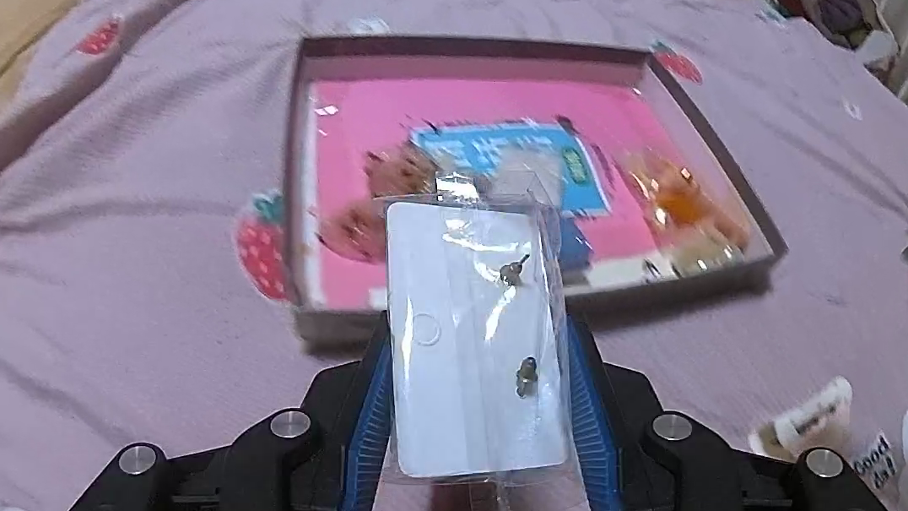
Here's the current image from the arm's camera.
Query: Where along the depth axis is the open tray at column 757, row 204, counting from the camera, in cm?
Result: ~33.3 centimetres
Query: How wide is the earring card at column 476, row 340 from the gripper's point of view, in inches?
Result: ~1.5 inches
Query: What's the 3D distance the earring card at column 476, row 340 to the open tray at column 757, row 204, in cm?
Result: ~30.0 centimetres
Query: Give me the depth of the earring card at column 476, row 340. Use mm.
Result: ~110 millimetres
